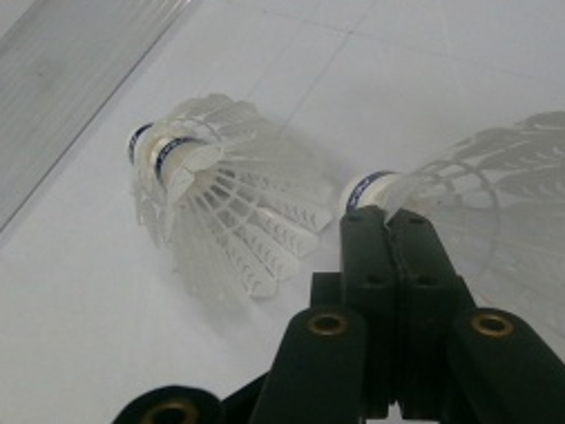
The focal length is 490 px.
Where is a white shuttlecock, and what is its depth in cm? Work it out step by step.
Pixel: (233, 190)
Edges: (170, 113), (291, 273)
Size in pixels = √((291 − 170)² + (273 − 113)²) = 201 px
True size ≈ 8.3 cm
Distance from the camera = focal length × true size ÷ size in pixels = 490 × 8.3 ÷ 201 = 20.2 cm
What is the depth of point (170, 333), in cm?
19.8
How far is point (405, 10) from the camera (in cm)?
22.8
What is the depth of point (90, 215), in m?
0.244
